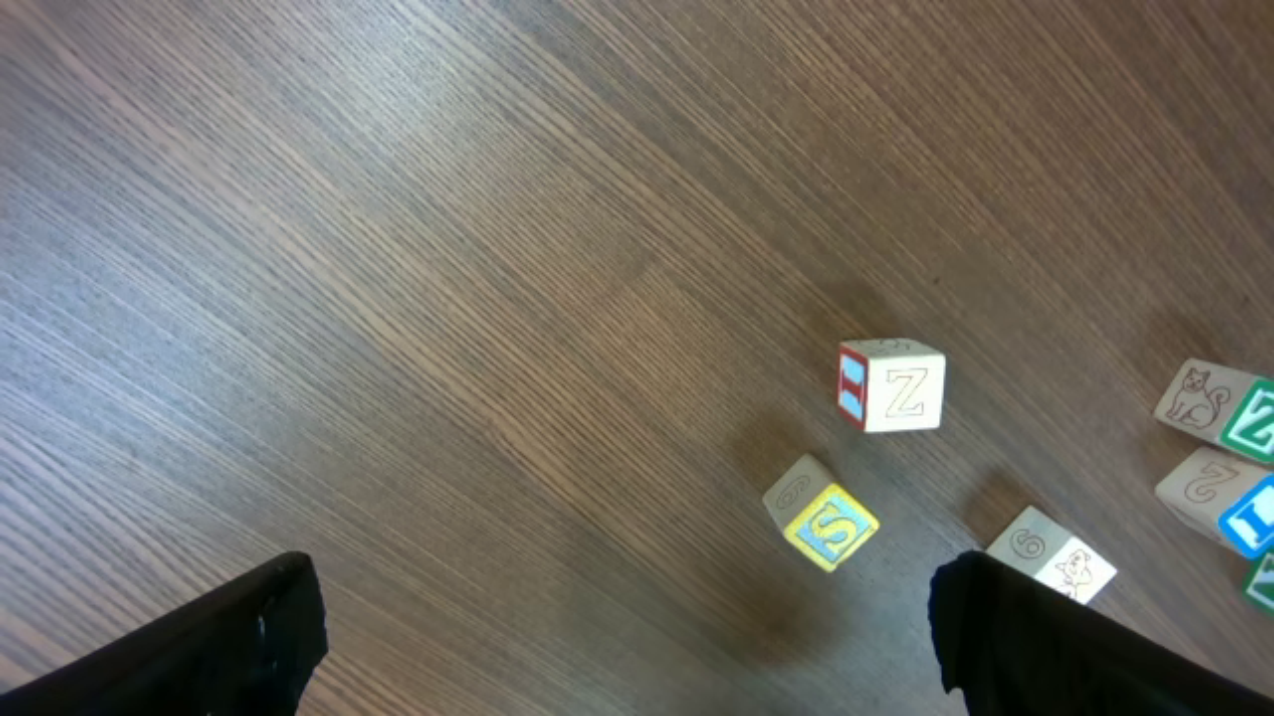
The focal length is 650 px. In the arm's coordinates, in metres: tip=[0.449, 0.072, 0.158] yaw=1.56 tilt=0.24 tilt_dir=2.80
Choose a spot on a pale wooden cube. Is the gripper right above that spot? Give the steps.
Pale wooden cube: pixel (890, 386)
Spot straight below the gripper: (604, 348)
Gap right in the picture ≈ 0.107 m
Gap up in the picture ≈ -0.009 m
Picture right, in the arm's axes = (cos(yaw), sin(yaw)) = (cos(1.56), sin(1.56)) = (0.011, 1.000)
Picture up, in the arm's axes = (-sin(yaw), cos(yaw)) = (-1.000, 0.011)
Move = gap right × picture right + gap up × picture up = 0.107 × (0.011, 1.000) + (-0.009) × (-1.000, 0.011) = (0.010, 0.107) m
Target = tip + move = (0.449, 0.072) + (0.010, 0.107) = (0.459, 0.179) m
Length of the move = √(0.010² + 0.107²) = 0.107 m
Lined up (within 0.02 m)? 0.107 ≥ 0.02, so no
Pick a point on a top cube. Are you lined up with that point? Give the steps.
Top cube: pixel (1219, 398)
Spot straight below the gripper: (604, 348)
Gap right in the picture ≈ 0.255 m
Gap up in the picture ≈ -0.017 m
Picture right, in the arm's axes = (cos(yaw), sin(yaw)) = (cos(1.56), sin(1.56)) = (0.011, 1.000)
Picture up, in the arm's axes = (-sin(yaw), cos(yaw)) = (-1.000, 0.011)
Move = gap right × picture right + gap up × picture up = 0.255 × (0.011, 1.000) + (-0.017) × (-1.000, 0.011) = (0.020, 0.255) m
Target = tip + move = (0.449, 0.072) + (0.020, 0.255) = (0.469, 0.327) m
Length of the move = √(0.020² + 0.255²) = 0.256 m
Lined up (within 0.02 m)? 0.256 ≥ 0.02, so no
